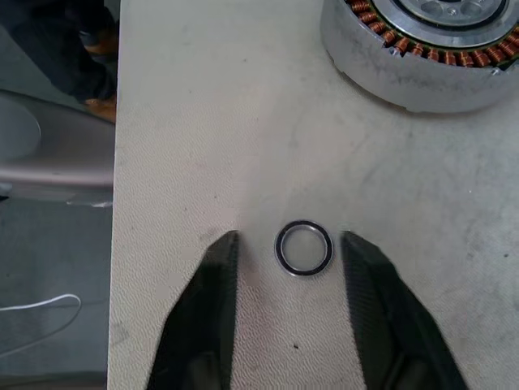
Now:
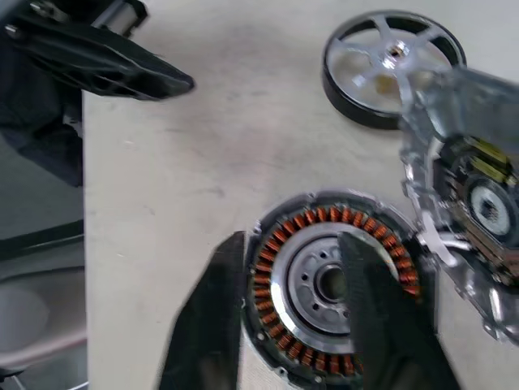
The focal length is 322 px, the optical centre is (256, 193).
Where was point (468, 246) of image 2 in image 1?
out of view
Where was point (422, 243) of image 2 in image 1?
out of view
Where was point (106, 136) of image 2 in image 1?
out of view
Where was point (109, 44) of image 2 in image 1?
out of view
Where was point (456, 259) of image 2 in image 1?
out of view
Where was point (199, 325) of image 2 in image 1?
on the gripper
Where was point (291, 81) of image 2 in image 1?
out of view
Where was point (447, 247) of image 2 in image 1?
out of view
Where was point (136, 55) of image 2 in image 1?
out of view
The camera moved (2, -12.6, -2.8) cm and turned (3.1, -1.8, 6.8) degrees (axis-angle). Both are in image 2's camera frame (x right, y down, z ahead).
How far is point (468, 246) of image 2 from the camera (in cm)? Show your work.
Match in image 1: out of view, so can't triangulate
Depth ≈ 12.1 cm
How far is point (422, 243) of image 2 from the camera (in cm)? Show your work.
Match in image 1: out of view, so can't triangulate
Depth ≈ 14.7 cm
